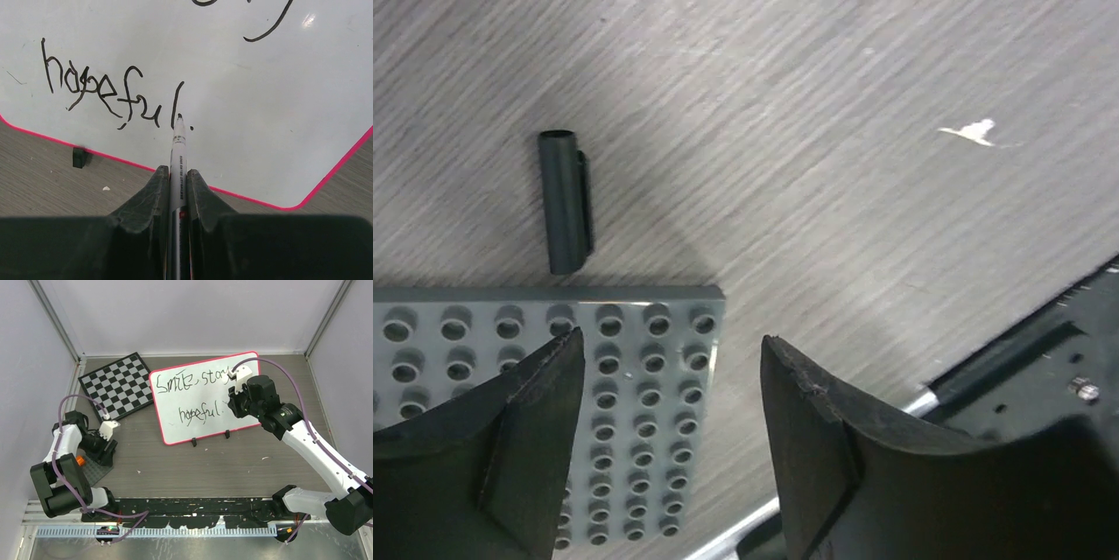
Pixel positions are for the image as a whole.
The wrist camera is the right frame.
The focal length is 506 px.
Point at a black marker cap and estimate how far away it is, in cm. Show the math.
Location: (566, 200)
Edges: (559, 130), (573, 272)
Size in pixels = sqrt((573 - 559)^2 + (272 - 130)^2) = 143 px
True size: about 4.3 cm
Depth = focal length * true size / size in pixels = 506 * 4.3 / 143 = 15.2 cm
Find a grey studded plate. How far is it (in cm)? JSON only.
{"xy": [651, 361], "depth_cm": 18.5}
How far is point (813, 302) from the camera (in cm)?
19.6
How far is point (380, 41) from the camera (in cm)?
12.5
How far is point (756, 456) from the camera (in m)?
0.235
